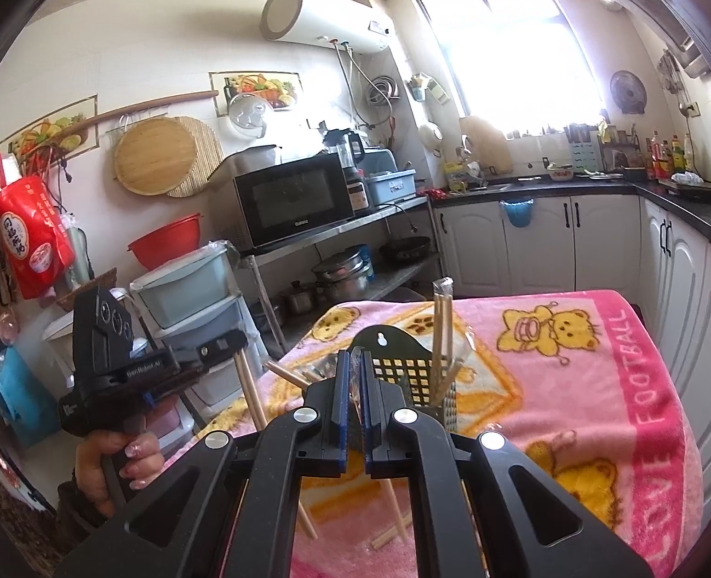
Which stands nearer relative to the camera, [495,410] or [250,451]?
[250,451]

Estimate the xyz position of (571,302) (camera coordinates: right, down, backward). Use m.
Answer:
(0.482, 0.028, -0.495)

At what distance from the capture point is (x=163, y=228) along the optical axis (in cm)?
69.5

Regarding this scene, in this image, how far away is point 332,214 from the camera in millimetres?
988

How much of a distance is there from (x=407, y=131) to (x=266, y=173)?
131.4 centimetres

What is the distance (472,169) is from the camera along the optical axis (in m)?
1.62

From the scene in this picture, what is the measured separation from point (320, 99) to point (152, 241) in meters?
1.36

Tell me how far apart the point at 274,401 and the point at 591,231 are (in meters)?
1.52

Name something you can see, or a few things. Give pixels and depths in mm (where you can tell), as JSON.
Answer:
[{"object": "dark perforated utensil caddy", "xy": [402, 374], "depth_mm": 329}, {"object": "pink bear-print blanket", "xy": [586, 401]}]

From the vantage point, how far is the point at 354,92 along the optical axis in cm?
160.3

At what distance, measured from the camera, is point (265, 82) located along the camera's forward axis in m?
1.20

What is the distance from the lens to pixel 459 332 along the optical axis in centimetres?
54.2

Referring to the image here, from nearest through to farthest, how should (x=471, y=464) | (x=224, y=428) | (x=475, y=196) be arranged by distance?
1. (x=471, y=464)
2. (x=224, y=428)
3. (x=475, y=196)

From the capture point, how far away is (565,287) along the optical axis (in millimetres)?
1239

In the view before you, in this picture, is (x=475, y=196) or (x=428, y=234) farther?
(x=428, y=234)

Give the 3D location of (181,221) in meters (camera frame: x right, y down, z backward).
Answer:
(-0.538, -0.211, -0.737)

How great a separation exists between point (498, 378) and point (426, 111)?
2.06 m

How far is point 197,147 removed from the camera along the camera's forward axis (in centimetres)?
98.3
